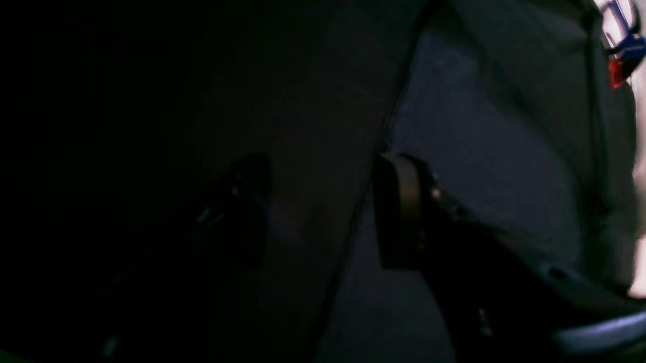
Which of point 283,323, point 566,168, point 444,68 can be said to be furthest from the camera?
point 566,168

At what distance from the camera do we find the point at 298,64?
0.174m

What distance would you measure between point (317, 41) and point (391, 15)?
0.233ft

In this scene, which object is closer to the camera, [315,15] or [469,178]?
[315,15]

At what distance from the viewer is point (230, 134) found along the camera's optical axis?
15.6cm

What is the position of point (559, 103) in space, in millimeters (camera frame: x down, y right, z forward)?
(-104, 296, 347)

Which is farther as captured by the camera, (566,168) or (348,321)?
(566,168)

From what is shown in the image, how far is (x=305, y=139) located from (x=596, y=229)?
0.491 m

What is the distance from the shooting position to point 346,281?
0.191 metres

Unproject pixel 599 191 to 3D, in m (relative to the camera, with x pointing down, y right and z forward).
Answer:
(0.012, 0.417, 0.415)

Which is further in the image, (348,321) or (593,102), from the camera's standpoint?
(593,102)

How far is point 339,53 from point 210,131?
0.333 ft

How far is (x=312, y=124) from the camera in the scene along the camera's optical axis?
17.9 centimetres

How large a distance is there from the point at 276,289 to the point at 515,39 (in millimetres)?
343

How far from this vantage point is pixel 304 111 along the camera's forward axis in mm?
176

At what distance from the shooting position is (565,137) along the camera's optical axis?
0.355m

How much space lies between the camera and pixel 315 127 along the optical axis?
18.0 centimetres

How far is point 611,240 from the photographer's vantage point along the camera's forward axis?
44.2cm

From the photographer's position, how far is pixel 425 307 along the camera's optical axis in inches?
8.87

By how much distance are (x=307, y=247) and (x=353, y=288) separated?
48 mm

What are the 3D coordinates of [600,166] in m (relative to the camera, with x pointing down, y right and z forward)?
(-0.027, 0.421, 0.418)

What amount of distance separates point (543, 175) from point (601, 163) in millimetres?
194

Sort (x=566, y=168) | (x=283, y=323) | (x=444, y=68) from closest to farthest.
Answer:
(x=283, y=323) → (x=444, y=68) → (x=566, y=168)
